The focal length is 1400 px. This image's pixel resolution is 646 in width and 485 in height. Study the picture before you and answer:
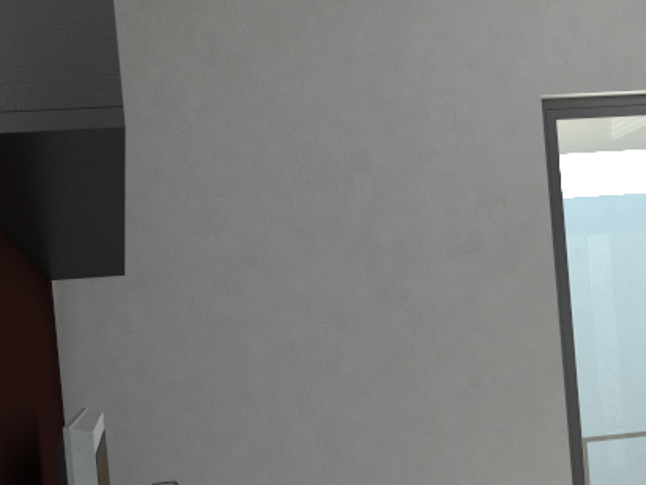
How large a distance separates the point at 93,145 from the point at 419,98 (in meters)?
4.16

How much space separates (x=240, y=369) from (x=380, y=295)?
0.71 meters

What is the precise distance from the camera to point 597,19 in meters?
6.56

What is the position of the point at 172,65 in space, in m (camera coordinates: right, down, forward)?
(-0.65, -0.76, 6.26)

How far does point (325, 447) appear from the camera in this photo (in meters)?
6.21

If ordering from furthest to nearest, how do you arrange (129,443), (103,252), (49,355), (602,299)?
(602,299) > (129,443) > (49,355) > (103,252)

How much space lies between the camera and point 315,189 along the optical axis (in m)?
6.30

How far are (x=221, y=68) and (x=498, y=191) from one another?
1356 mm

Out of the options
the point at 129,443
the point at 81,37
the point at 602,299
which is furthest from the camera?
the point at 602,299

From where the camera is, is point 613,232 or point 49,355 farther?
point 613,232

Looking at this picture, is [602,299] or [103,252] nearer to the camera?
[103,252]

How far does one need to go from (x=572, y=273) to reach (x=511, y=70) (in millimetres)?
984

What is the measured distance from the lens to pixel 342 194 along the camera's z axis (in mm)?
6320

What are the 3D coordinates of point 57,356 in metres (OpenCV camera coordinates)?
(-1.11, 0.49, 5.97)

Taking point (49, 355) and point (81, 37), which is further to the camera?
point (49, 355)

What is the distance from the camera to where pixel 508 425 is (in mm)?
6333

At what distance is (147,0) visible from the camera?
6276 millimetres

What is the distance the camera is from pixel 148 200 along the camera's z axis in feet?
20.3

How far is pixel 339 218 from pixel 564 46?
4.38ft

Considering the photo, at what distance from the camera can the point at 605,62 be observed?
21.5 ft

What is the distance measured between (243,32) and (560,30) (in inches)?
57.5

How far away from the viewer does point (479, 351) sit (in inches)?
250

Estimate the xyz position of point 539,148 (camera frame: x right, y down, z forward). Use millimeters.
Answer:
(1001, -432, 6468)
